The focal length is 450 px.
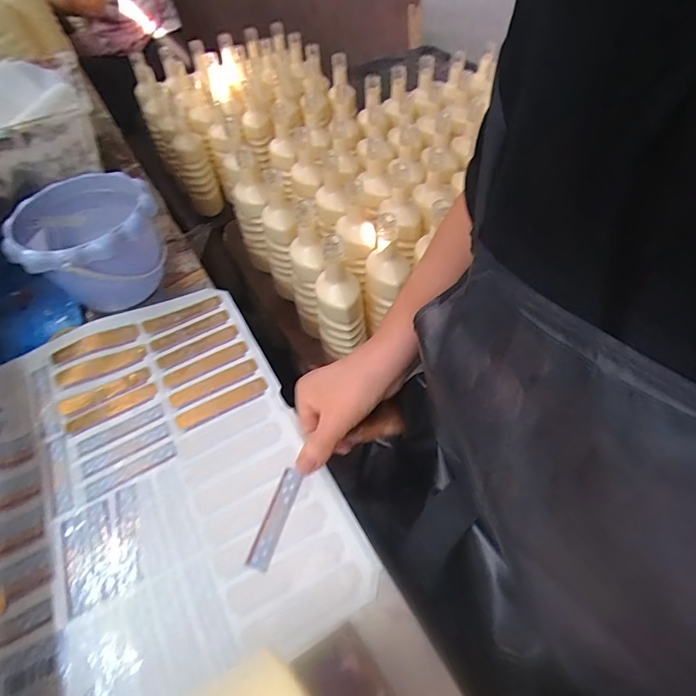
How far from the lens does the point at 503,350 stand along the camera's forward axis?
0.760ft

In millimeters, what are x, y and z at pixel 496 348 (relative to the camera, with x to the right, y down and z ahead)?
(78, 0, 236)

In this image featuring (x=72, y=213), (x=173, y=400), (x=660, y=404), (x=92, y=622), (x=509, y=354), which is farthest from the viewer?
(x=72, y=213)

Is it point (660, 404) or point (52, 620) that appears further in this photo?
point (52, 620)

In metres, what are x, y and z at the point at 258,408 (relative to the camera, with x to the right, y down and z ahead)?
(-0.088, 0.060, 0.446)

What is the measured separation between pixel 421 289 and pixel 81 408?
36.2cm

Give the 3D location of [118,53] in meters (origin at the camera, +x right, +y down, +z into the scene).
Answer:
(-0.928, -1.191, 1.823)

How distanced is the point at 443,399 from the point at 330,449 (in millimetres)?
129

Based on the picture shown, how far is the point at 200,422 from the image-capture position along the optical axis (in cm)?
44.1

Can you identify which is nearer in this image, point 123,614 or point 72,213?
point 123,614

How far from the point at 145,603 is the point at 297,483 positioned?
0.14 metres

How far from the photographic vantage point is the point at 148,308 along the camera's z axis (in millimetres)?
533

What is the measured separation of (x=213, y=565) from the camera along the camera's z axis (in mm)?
356

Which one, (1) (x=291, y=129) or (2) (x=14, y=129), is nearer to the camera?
(2) (x=14, y=129)

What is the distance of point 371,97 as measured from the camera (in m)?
1.00

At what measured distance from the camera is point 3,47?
91.0 cm

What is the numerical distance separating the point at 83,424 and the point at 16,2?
3.036ft

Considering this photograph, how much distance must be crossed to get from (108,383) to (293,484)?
0.24 m

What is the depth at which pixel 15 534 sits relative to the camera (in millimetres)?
384

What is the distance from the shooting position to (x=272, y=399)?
1.480 feet

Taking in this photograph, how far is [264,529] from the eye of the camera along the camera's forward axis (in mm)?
373

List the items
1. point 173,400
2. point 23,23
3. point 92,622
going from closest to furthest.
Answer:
point 92,622 < point 173,400 < point 23,23

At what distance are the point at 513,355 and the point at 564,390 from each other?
3.0 cm
